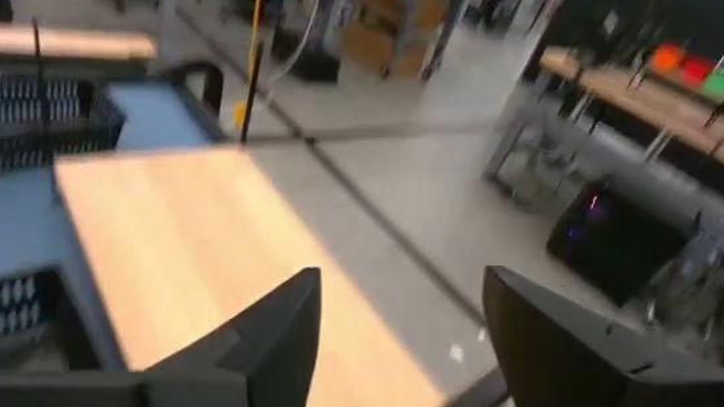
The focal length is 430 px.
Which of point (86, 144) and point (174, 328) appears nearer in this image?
point (174, 328)

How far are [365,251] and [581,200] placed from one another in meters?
1.167

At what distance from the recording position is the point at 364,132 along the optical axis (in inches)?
103.16

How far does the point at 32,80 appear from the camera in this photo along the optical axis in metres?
0.523

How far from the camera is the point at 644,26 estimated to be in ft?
7.988

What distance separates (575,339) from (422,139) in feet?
9.137

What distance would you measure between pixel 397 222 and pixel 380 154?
60.7 centimetres

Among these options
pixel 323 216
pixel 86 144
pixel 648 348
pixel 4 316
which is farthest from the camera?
pixel 323 216

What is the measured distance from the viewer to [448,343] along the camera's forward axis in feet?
4.846

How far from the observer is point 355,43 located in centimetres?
353.1

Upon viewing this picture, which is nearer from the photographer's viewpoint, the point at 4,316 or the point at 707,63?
the point at 4,316

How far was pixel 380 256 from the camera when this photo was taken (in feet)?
5.695

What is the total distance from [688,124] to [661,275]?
706 mm

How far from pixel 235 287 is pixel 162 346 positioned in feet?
0.242

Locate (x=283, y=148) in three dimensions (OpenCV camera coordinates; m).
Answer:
(-0.394, -0.276, 2.192)

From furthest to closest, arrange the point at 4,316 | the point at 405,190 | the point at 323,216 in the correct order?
the point at 405,190
the point at 323,216
the point at 4,316

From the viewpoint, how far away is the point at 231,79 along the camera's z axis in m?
2.564

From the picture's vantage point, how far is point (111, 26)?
260.8 cm

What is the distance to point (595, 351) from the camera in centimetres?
6.4

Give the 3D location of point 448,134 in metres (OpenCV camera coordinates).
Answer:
(0.590, -0.476, 2.983)

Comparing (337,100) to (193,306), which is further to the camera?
(337,100)

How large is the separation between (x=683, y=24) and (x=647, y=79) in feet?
1.950

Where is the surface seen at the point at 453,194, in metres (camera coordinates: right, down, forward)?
(0.488, -0.050, 2.325)
